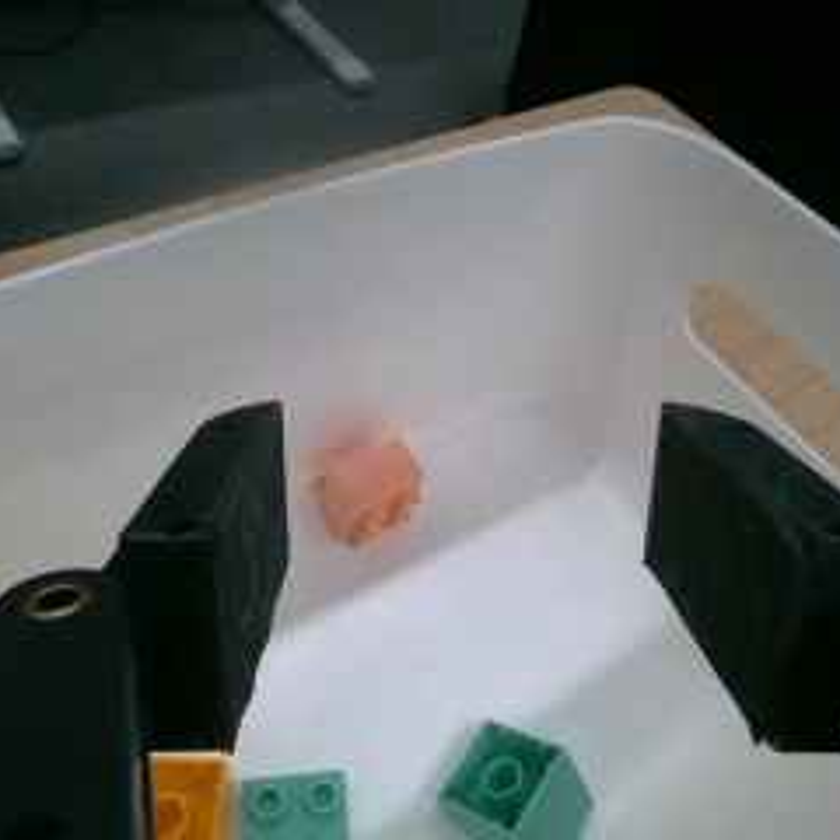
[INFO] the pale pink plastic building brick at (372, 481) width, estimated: 0.039 meters
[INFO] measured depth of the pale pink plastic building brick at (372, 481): 0.278 meters
